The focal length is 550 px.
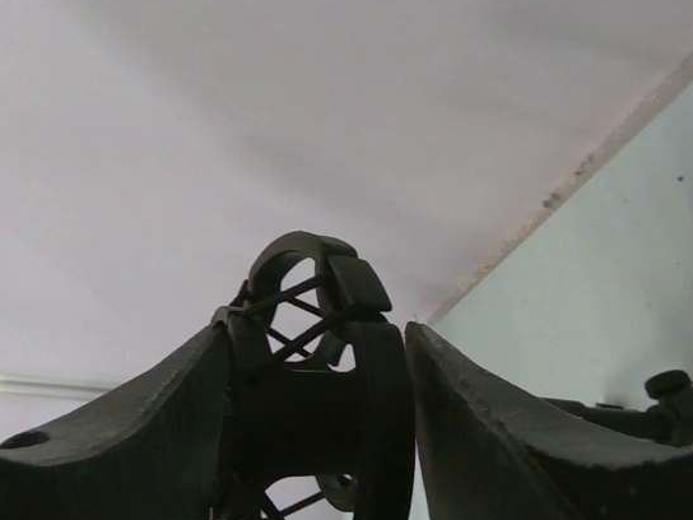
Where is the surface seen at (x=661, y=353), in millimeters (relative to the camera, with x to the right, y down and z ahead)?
(205, 61, 363)

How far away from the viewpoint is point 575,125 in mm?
452

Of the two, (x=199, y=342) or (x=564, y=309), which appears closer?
(x=199, y=342)

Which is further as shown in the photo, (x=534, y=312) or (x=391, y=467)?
(x=534, y=312)

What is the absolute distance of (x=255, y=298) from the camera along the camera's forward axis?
167 mm

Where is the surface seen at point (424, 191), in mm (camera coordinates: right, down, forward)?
(72, -63, 517)

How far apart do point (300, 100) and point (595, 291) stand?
0.271m

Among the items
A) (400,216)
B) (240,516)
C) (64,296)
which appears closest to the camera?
(240,516)

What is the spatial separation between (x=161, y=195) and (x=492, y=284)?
344 millimetres

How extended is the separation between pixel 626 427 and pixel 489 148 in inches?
10.74

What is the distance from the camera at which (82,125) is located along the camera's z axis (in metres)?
0.431

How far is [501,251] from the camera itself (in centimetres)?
58.8

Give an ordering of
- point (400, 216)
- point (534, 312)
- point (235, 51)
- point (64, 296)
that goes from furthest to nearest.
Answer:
1. point (64, 296)
2. point (400, 216)
3. point (534, 312)
4. point (235, 51)

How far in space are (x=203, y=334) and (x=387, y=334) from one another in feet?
0.143

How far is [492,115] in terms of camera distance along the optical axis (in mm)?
441

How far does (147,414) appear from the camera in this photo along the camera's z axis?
0.081 metres

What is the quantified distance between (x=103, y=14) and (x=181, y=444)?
0.352 meters

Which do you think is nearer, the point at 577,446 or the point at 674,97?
the point at 577,446

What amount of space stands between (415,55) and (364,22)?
0.046 m

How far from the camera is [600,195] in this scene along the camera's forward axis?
44.3 cm

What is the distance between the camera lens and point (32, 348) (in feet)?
2.623

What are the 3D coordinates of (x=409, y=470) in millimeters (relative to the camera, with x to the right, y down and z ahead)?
(12, 42, 109)

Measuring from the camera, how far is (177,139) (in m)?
0.449
